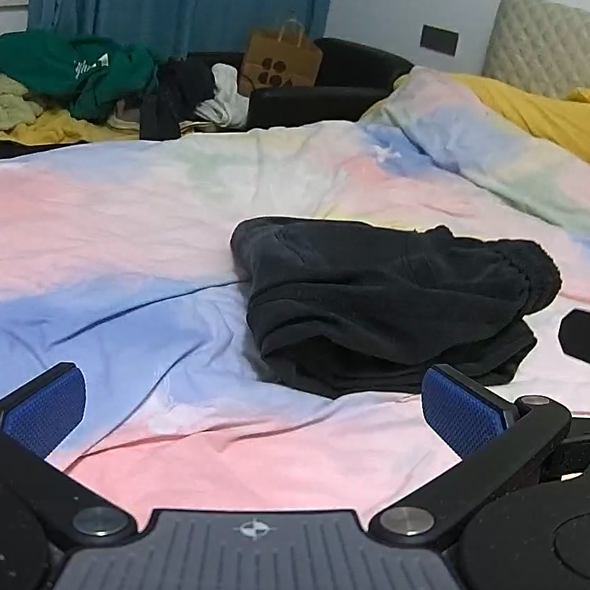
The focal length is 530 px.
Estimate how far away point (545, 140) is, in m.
1.145
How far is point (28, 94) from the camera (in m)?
1.687
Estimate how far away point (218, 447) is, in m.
0.417
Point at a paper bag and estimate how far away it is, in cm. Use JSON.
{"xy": [283, 56], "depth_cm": 211.9}
